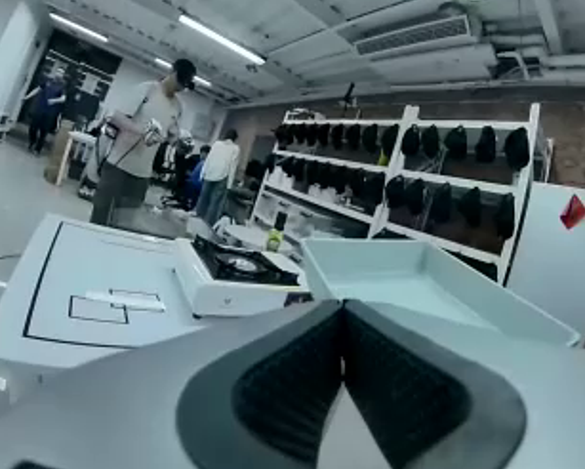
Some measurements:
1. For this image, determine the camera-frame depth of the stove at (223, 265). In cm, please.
66
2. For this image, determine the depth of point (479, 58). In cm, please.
175
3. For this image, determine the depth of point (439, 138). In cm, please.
182
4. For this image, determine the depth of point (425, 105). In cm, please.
260
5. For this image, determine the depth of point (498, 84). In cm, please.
194
